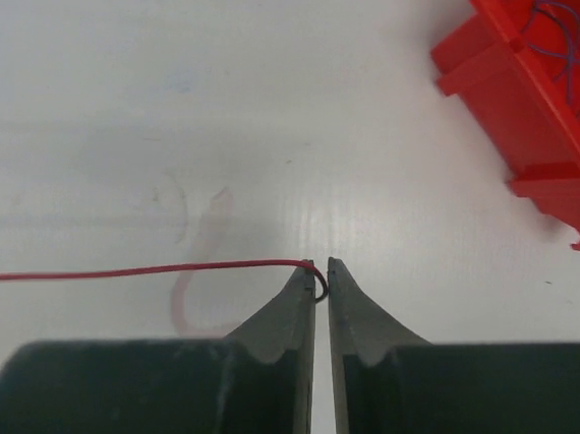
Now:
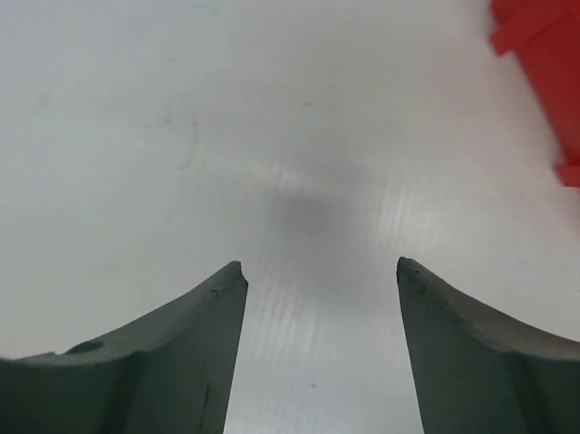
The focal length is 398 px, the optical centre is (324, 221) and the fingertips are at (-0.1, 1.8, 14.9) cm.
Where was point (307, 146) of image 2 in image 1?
[294, 200]
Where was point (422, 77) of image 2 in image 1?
[384, 121]
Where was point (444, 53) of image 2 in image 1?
[399, 99]
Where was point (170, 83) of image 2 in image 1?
[152, 163]
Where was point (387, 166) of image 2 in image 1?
[363, 202]
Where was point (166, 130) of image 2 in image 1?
[154, 208]
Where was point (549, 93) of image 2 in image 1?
[493, 124]
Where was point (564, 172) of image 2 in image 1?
[514, 186]
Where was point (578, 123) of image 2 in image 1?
[522, 147]
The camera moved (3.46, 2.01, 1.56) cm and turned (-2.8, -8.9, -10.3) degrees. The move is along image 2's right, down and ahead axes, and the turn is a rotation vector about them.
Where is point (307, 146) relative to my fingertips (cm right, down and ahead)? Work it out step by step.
Match in image 1: (294, 200)
Lens distortion: small
Corrected for the turn = (294, 200) rotated by (2.8, 8.9, 10.3) degrees = (362, 181)
Disparity in x = 362 - 307 = 55 px
Pixels from centre = 362 - 324 = 38 px
Depth = (focal length * move right - pixels from centre * move ahead) / disparity = (398 * 3.46 - 38 * 1.56) / 55 = (1377.08 - 59.28) / 55 = 1317.8 / 55 = 24.0 cm
Right of the camera = (x - centre x) * depth / focal length = (307 - 324) * 24.0 / 398 = -1.0 cm
Down from the camera = (y - centre y) * depth / focal length = (146 - 221) * 24.0 / 398 = -4.5 cm
Offset = (right, down, depth) - fingertips = (-1.0, -4.5, 24.0) - (-0.1, 1.8, 14.9) = (-0.9, -6.3, 9.1) cm
Between the fingers? no
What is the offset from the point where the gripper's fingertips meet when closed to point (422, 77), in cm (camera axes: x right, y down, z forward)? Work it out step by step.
Match in image 1: (384, 121)
Lens distortion: small
Corrected for the turn = (384, 121) rotated by (2.8, 8.9, 10.3) degrees = (470, 114)
Disparity in x = 470 - 422 = 48 px
Pixels from centre = 470 - 324 = 146 px
Depth = (focal length * move right - pixels from centre * move ahead) / disparity = (398 * 3.46 - 146 * 1.56) / 48 = (1377.08 - 227.76) / 48 = 1149.32 / 48 = 23.9 cm
Right of the camera = (x - centre x) * depth / focal length = (422 - 324) * 23.9 / 398 = 5.9 cm
Down from the camera = (y - centre y) * depth / focal length = (77 - 221) * 23.9 / 398 = -8.6 cm
Offset = (right, down, depth) - fingertips = (5.9, -8.6, 23.9) - (-0.1, 1.8, 14.9) = (6.0, -10.4, 9.0) cm
Between the fingers? no
